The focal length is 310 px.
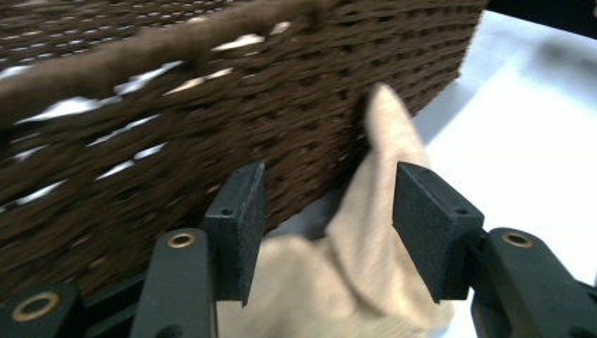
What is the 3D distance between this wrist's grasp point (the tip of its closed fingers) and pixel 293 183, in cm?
4.3

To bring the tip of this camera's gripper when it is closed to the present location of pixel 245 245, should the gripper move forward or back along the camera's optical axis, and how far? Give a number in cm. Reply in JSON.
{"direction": "back", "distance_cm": 3.8}

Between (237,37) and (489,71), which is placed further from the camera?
(489,71)

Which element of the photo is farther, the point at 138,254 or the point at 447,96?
the point at 447,96

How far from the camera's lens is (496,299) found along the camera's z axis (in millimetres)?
61

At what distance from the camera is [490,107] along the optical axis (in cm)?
26.1

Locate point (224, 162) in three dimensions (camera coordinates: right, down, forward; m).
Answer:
(-0.026, -0.002, 0.109)

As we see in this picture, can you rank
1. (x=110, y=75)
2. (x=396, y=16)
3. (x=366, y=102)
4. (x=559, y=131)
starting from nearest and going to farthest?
1. (x=110, y=75)
2. (x=396, y=16)
3. (x=366, y=102)
4. (x=559, y=131)

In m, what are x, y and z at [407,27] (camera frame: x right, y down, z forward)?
(0.057, -0.074, 0.159)

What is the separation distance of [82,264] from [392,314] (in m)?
0.122

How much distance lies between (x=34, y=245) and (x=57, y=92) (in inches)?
1.63

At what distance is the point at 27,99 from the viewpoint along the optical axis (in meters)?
0.059

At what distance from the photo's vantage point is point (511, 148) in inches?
8.93

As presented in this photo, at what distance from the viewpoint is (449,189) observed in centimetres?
8.2

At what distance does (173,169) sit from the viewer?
96mm

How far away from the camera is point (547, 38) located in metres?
0.356

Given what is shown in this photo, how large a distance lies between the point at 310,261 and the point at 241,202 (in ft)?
0.284

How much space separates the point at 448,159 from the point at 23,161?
0.224m

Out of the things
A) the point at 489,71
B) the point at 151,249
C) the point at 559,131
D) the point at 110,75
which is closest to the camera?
the point at 110,75

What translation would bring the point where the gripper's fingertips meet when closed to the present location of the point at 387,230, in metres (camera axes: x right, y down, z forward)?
(0.032, 0.021, 0.030)

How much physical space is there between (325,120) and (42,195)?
0.109 m

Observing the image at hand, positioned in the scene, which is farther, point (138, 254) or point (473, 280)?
point (138, 254)

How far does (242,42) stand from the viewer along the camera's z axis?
0.090 m

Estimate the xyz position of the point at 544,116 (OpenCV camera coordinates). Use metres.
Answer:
(0.206, -0.045, 0.255)

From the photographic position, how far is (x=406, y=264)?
146mm

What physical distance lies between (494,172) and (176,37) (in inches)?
8.51

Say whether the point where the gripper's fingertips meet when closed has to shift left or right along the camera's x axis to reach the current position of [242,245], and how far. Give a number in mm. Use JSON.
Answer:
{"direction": "left", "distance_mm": 23}
